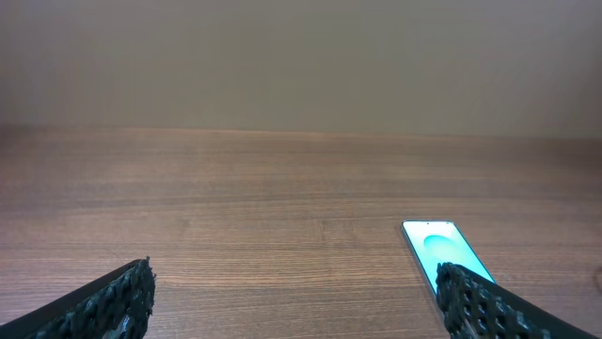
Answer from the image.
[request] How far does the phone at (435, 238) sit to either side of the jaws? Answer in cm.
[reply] 16.0 cm right.
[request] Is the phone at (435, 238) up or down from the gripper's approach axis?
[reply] Shift down.
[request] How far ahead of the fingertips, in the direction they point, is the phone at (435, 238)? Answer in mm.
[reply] Something like 219 mm.
